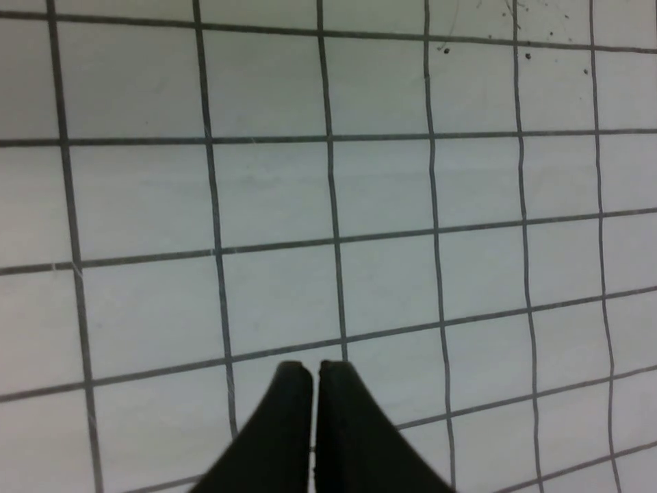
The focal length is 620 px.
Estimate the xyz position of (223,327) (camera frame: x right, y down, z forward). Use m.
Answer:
(-0.039, 0.030, 0.227)

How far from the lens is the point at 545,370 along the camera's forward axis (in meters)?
0.299

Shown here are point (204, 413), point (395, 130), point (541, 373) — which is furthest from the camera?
point (541, 373)

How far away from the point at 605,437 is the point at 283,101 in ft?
0.763

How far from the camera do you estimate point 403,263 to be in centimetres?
26.2

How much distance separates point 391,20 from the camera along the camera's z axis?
257 millimetres

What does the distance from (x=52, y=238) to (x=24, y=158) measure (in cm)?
2.7

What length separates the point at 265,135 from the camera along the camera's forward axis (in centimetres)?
23.3

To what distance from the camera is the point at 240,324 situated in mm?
230

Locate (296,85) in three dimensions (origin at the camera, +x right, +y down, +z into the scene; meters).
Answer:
(-0.012, -0.062, 0.238)

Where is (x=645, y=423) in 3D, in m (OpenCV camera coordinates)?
(0.166, 0.093, 0.331)

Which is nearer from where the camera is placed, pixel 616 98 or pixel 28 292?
pixel 28 292

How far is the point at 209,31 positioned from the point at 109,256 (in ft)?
0.289

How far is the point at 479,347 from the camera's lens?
0.922 ft

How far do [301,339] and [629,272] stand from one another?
18.6 centimetres

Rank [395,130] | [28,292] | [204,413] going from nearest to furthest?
[28,292] < [204,413] < [395,130]

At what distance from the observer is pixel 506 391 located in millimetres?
288

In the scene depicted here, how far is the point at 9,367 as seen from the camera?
0.195 meters

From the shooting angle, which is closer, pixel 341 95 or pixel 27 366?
pixel 27 366

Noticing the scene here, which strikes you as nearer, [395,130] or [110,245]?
[110,245]

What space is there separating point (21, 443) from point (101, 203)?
0.083 meters

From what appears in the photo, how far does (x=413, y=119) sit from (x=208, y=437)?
15.2cm

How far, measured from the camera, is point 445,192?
271 mm
